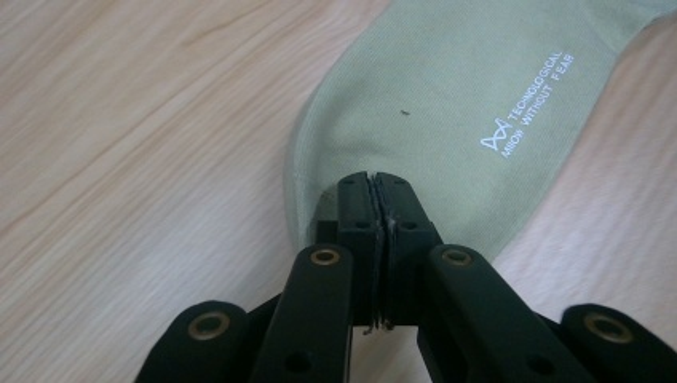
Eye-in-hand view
i need the depth for the sock near (431, 96)
Answer:
107 millimeters
I need the depth offset of the spot at (556, 246) relative to the spot at (345, 216), please.
Answer:
31 millimeters
For the spot at (388, 99) and the spot at (358, 236), whose distance to the camera is larger?
Answer:
the spot at (388, 99)
What is the depth value of the spot at (120, 243)?
Answer:
117 millimeters
What's the distance to the spot at (53, 329) from the camera position?
Answer:
113 millimeters
How far away from the viewer does the spot at (80, 259) sit?
Answer:
118 millimeters
